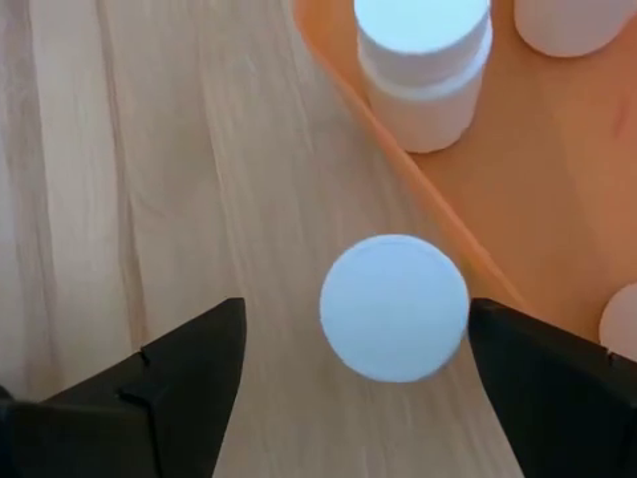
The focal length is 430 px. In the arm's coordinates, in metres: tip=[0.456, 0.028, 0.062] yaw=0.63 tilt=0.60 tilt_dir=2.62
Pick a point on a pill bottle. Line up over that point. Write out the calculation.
Pill bottle: pixel (394, 308)
Going straight down, the gripper lands at: (356, 312)
Offset right in the picture ≈ 0.010 m
Offset up in the picture ≈ 0.000 m
Picture right, in the arm's axes = (cos(yaw), sin(yaw)) = (cos(0.63), sin(0.63)) = (0.808, 0.589)
Picture up, in the arm's axes = (-sin(yaw), cos(yaw)) = (-0.589, 0.808)
Move = offset right · picture right + offset up · picture up = 0.010 · (0.808, 0.589) + 0.000 · (-0.589, 0.808) = (0.008, 0.006) m
Target = tip + move = (0.456, 0.028) + (0.008, 0.006) = (0.464, 0.034) m
Length of the move = √(0.008² + 0.006²) = 0.010 m
Already lined up (within 0.02 m)? 0.010 < 0.02, so yes
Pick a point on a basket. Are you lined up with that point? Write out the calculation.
Basket: pixel (577, 174)
Going straight down, the gripper lands at: (356, 312)
Offset right in the picture ≈ 0.074 m
Offset up in the picture ≈ 0.052 m
Picture right, in the arm's axes = (cos(yaw), sin(yaw)) = (cos(0.63), sin(0.63)) = (0.808, 0.589)
Picture up, in the arm's axes = (-sin(yaw), cos(yaw)) = (-0.589, 0.808)
Move = offset right · picture right + offset up · picture up = 0.074 · (0.808, 0.589) + 0.052 · (-0.589, 0.808) = (0.029, 0.086) m
Target = tip + move = (0.456, 0.028) + (0.029, 0.086) = (0.485, 0.114) m
Length of the move = √(0.029² + 0.086²) = 0.091 m
Lined up (within 0.02 m)? 0.091 ≥ 0.02, so no
